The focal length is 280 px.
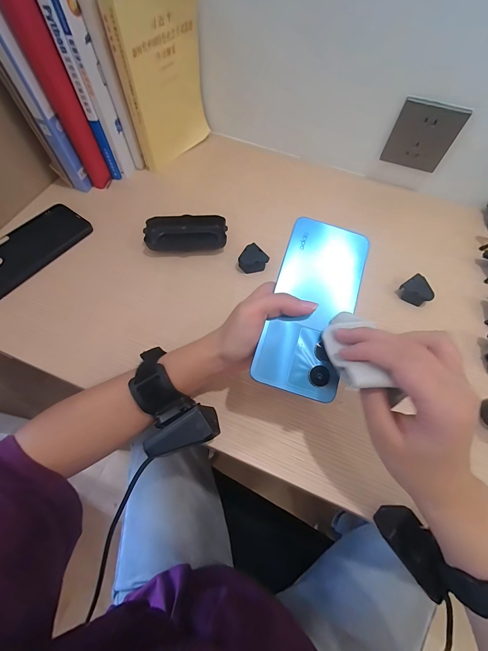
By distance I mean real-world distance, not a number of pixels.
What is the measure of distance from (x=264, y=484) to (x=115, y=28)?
3.569 feet

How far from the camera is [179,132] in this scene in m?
0.470

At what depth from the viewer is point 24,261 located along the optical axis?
1.254ft

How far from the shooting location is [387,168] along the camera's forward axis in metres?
0.471

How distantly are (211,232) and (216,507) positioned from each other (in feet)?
1.622

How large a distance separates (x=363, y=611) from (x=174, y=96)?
2.770 feet

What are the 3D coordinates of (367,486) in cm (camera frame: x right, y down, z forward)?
(12.1, 15.8, 27.3)

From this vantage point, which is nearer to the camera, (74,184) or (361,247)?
(361,247)

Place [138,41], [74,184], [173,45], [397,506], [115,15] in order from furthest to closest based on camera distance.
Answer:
[74,184], [173,45], [138,41], [115,15], [397,506]

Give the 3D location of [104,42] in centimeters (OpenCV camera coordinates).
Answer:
(-17.2, -34.8, 34.5)

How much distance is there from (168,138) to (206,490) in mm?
626

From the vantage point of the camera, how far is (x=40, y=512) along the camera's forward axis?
24.0cm

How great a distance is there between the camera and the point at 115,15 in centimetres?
31.2

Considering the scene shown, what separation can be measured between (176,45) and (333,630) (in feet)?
2.903

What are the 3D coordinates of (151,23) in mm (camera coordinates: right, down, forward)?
(-115, -378, 350)

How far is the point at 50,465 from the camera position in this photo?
9.90 inches

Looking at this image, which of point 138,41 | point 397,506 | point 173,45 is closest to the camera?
point 397,506

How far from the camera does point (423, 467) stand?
0.186m

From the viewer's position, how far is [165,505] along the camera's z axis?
0.488 metres

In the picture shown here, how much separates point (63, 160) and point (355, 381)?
49.2cm

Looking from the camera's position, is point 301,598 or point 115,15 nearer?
point 115,15

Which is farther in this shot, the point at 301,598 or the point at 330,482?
the point at 301,598

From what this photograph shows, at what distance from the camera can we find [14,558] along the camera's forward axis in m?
0.215
